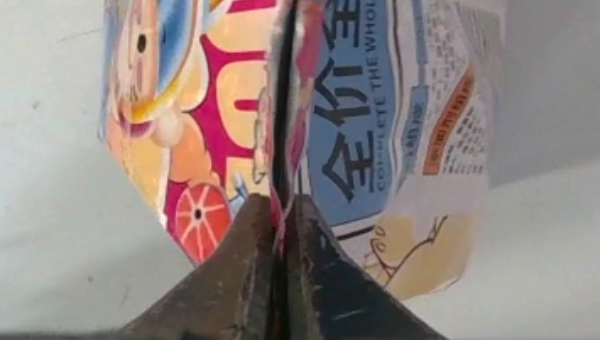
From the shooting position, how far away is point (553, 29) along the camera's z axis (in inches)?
16.48

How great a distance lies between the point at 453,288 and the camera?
0.443 m

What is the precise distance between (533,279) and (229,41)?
1.120 ft

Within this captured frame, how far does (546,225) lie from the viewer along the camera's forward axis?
443mm

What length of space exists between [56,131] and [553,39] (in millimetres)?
286

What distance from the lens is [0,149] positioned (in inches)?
15.40

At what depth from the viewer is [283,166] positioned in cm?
15.5

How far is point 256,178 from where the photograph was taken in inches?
6.26

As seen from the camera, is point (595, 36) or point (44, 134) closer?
point (44, 134)

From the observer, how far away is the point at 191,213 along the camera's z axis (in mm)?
184

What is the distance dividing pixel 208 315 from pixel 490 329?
15.53 inches

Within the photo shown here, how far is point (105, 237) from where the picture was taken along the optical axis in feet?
1.344

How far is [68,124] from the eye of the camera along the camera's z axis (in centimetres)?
39.3

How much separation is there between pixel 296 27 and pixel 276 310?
2.66 inches

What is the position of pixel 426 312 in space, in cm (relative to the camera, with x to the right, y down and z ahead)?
(7.5, 8.4, 44.4)

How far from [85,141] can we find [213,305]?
0.326 meters

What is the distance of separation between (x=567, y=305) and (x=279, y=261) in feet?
1.282

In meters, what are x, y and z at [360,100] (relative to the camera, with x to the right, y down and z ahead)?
(0.015, -0.017, 0.178)

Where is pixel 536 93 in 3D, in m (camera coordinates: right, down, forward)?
(0.138, -0.045, 0.425)
